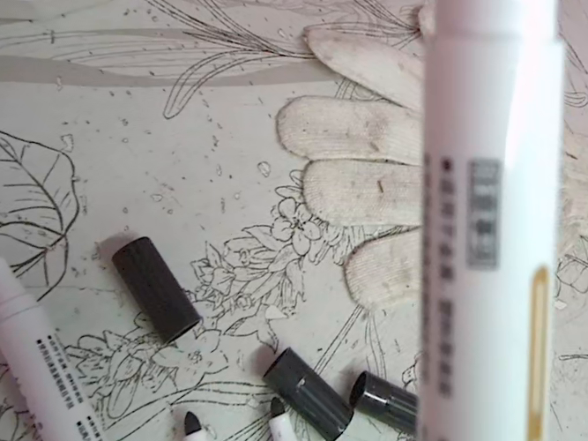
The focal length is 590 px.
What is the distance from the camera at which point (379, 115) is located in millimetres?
291

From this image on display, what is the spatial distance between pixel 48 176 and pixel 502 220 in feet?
0.723

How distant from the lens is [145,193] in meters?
0.252

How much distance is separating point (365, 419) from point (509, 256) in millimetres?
210

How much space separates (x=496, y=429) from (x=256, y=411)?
19.2 centimetres

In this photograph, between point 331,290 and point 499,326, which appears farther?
point 331,290

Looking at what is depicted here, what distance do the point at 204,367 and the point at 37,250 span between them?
2.58 inches

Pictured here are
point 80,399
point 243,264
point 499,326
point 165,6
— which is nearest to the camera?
point 499,326

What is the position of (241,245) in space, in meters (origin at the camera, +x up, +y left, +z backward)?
(-0.008, 0.017, -0.255)

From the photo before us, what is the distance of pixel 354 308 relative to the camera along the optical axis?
260 millimetres

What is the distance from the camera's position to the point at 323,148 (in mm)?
277

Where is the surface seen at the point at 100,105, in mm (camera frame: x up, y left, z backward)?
(43, 69, -258)

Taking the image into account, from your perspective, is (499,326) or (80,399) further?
(80,399)

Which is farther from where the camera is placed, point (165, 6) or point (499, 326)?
point (165, 6)

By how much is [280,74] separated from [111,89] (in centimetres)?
6.9

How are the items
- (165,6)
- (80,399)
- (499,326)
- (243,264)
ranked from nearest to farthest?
(499,326) → (80,399) → (243,264) → (165,6)

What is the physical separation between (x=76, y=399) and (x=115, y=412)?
18 millimetres

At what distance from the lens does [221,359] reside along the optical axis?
0.240m

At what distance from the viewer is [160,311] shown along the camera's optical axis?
0.230m

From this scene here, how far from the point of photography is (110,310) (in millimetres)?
235

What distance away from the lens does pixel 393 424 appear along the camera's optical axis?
0.241 m

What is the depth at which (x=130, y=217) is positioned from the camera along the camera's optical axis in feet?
0.812

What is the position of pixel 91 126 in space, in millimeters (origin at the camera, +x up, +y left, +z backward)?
(35, 71, -254)
